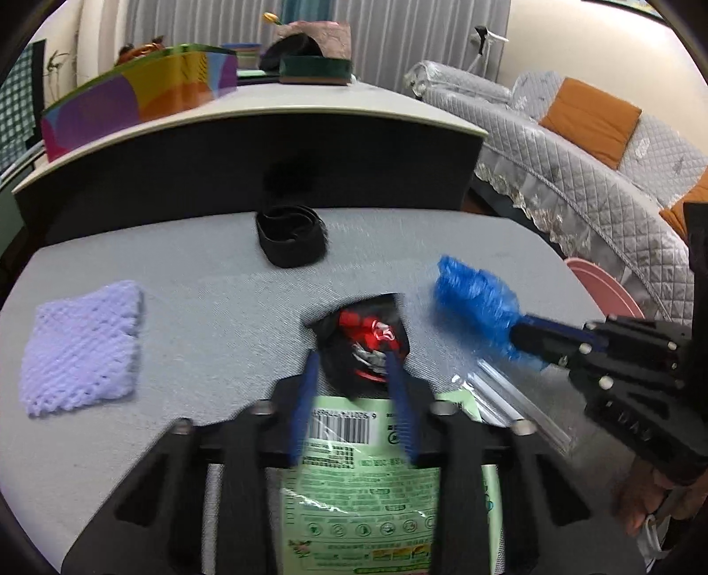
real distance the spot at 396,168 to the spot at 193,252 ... 0.194 meters.
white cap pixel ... No white cap in this image.
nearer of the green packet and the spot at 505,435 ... The spot at 505,435.
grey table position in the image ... 186,309
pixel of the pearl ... Not in the image.
